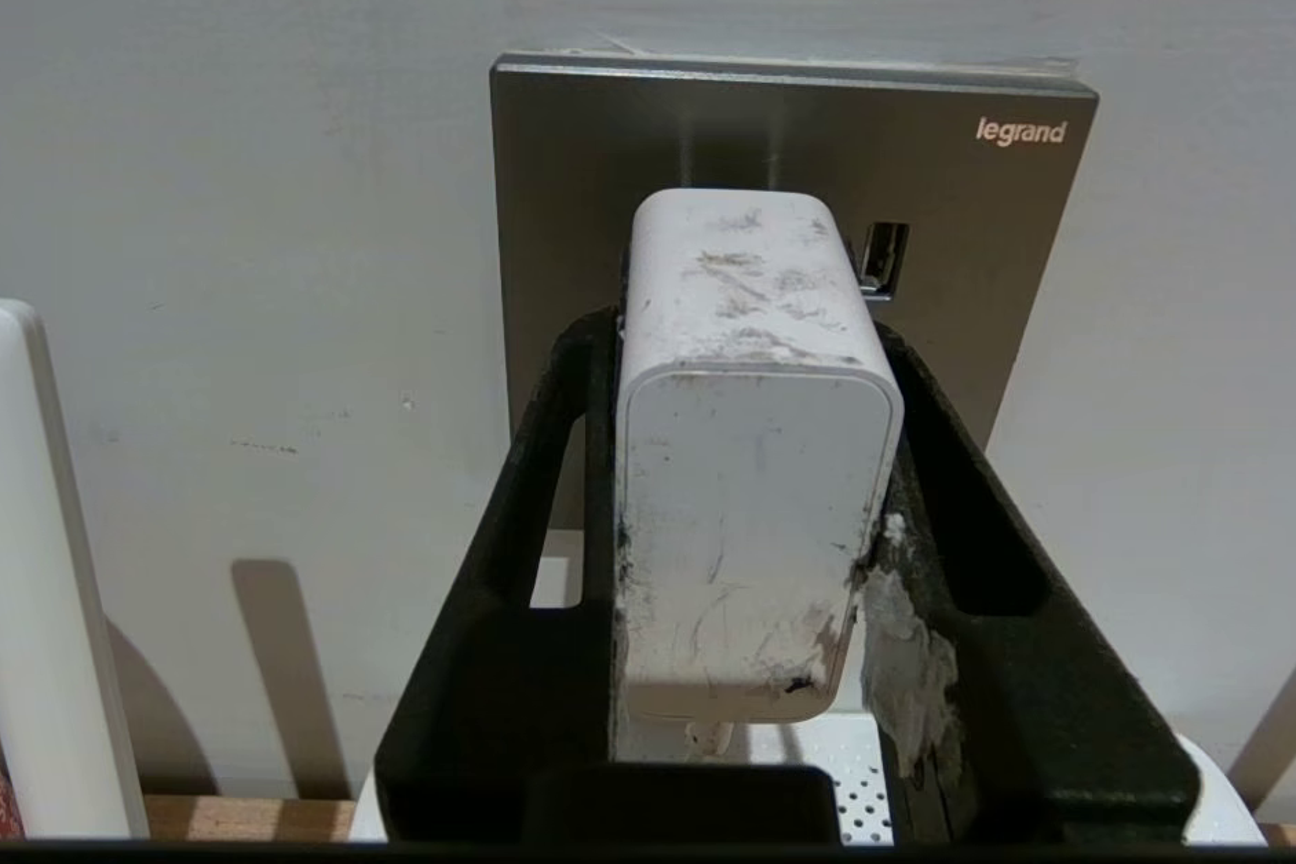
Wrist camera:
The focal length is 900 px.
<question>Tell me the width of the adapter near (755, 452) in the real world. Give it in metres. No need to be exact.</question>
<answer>0.03 metres</answer>
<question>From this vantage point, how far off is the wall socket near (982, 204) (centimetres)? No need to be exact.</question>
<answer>14 centimetres</answer>
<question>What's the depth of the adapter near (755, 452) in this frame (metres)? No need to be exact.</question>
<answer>0.10 metres</answer>
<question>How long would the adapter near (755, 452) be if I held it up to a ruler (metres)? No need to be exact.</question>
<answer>0.07 metres</answer>
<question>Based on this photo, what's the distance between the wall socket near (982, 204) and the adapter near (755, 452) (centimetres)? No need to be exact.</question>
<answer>6 centimetres</answer>
